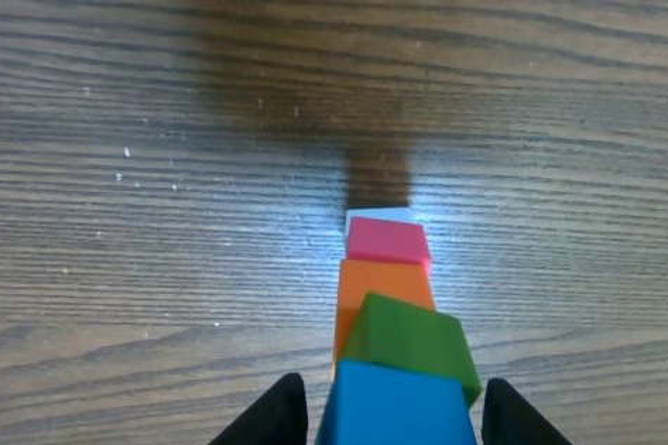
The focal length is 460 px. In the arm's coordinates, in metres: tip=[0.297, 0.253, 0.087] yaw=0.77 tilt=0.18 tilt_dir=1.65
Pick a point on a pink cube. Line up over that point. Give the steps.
Pink cube: at (386, 240)
Going straight down, the gripper lands at: (383, 222)
Gap right in the image ~ 0.001 m
Gap up in the image ~ 0.008 m (measured in the arm's xy plane; from this camera angle, the point appears below the landing spot)
Image right, in the arm's axes = (cos(yaw), sin(yaw)) = (cos(0.77), sin(0.77)) = (0.718, 0.696)
Image up, in the arm's axes = (-sin(yaw), cos(yaw)) = (-0.696, 0.718)
Move = gap right * image right + gap up * image up = 0.001 * (0.718, 0.696) + 0.008 * (-0.696, 0.718) = (-0.005, 0.006) m
Goal = tip + move = (0.297, 0.253) + (-0.005, 0.006) = (0.292, 0.259) m
Length of the move = sqrt((-0.005)**2 + 0.006**2) = 0.008 m
Already lined up (within 0.02 m)? 0.008 < 0.02, so yes
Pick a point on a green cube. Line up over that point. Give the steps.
Green cube: at (408, 338)
Going straight down, the gripper lands at: (383, 222)
Gap right in the image ~ 0.003 m
Gap up in the image ~ 0.009 m (measured in the arm's xy plane; from this camera angle, the point appears below the landing spot)
Image right, in the arm's axes = (cos(yaw), sin(yaw)) = (cos(0.77), sin(0.77)) = (0.718, 0.696)
Image up, in the arm's axes = (-sin(yaw), cos(yaw)) = (-0.696, 0.718)
Move = gap right * image right + gap up * image up = 0.003 * (0.718, 0.696) + 0.009 * (-0.696, 0.718) = (-0.004, 0.009) m
Goal = tip + move = (0.297, 0.253) + (-0.004, 0.009) = (0.293, 0.262) m
Length of the move = sqrt((-0.004)**2 + 0.009**2) = 0.010 m
Already lined up (within 0.02 m)? 0.010 < 0.02, so yes
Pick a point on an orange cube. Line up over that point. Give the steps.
Orange cube: at (396, 280)
Going straight down, the gripper lands at: (383, 222)
Gap right in the image ~ 0.002 m
Gap up in the image ~ 0.005 m (measured in the arm's xy plane; from this camera angle, the point appears below the landing spot)
Image right, in the arm's axes = (cos(yaw), sin(yaw)) = (cos(0.77), sin(0.77)) = (0.718, 0.696)
Image up, in the arm's axes = (-sin(yaw), cos(yaw)) = (-0.696, 0.718)
Move = gap right * image right + gap up * image up = 0.002 * (0.718, 0.696) + 0.005 * (-0.696, 0.718) = (-0.002, 0.005) m
Goal = tip + move = (0.297, 0.253) + (-0.002, 0.005) = (0.295, 0.258) m
Length of the move = sqrt((-0.002)**2 + 0.005**2) = 0.005 m
Already lined up (within 0.02 m)? 0.005 < 0.02, so yes
